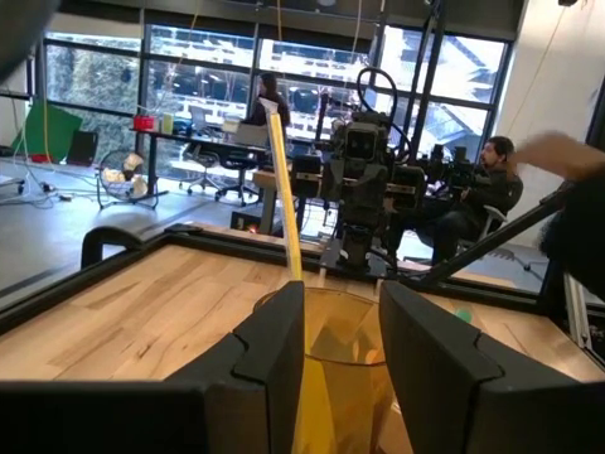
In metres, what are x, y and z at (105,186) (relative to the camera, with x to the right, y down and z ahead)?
(-2.089, -0.434, 4.339)

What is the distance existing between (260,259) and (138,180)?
409.2 cm

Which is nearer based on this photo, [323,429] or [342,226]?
[323,429]

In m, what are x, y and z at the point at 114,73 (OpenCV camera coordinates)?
(-2.162, -1.758, 4.701)

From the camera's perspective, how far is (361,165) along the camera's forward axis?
1.941 ft

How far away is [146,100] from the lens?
4.747m

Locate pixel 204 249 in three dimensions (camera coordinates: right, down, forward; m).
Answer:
(-0.192, 0.043, 0.805)

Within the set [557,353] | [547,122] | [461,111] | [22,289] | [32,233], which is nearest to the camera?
[557,353]

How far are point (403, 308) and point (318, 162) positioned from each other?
1.688ft

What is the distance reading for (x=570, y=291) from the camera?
69.0cm

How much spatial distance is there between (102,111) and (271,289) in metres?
4.900

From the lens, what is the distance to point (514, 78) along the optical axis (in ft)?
13.856

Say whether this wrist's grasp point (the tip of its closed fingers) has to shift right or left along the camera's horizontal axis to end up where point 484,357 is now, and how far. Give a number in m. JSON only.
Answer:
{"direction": "right", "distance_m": 0.018}

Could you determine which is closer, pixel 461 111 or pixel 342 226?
pixel 342 226

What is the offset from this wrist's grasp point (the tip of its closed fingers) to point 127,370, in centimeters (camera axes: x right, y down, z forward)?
(-18.6, 12.3, 29.8)

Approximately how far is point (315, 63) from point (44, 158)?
127.86 inches

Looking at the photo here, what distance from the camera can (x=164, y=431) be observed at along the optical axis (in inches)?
1.43

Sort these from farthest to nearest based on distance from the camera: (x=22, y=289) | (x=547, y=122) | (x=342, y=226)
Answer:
(x=547, y=122) > (x=22, y=289) > (x=342, y=226)

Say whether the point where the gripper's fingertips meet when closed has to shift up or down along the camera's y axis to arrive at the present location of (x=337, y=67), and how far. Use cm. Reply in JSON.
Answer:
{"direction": "up", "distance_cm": 182.2}

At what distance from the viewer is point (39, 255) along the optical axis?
2.761 meters

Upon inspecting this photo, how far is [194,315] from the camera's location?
1.775ft

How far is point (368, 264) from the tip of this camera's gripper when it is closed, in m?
0.668

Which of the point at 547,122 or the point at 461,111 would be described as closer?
the point at 547,122

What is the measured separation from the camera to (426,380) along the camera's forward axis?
2.96 inches

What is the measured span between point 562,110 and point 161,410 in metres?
4.890

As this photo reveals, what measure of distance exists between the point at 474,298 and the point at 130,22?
511.5 cm

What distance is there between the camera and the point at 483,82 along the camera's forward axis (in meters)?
4.455
